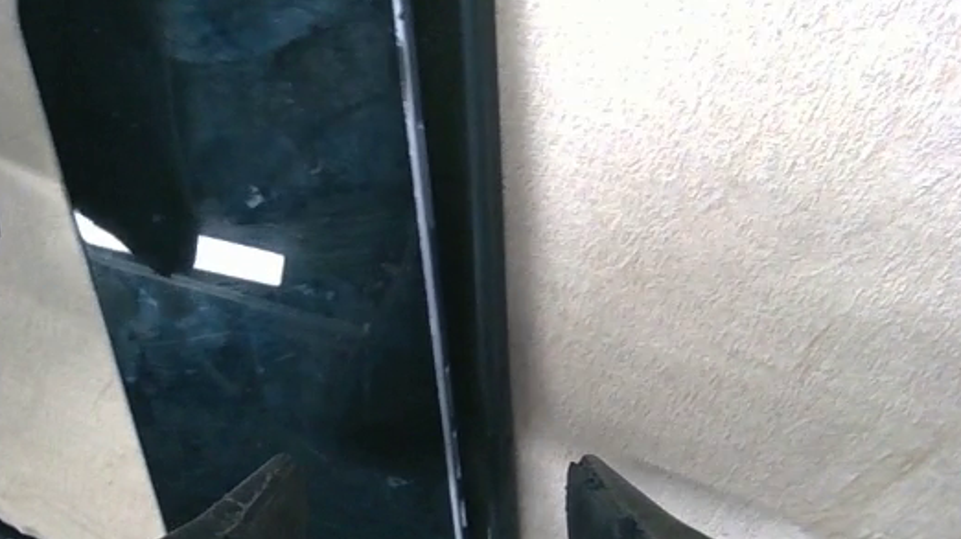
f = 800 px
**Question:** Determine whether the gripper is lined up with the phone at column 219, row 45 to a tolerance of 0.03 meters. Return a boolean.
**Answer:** False

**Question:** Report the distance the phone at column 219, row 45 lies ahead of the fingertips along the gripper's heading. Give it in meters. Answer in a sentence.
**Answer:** The gripper's remaining advance to be level with the phone at column 219, row 45 is 0.055 meters.

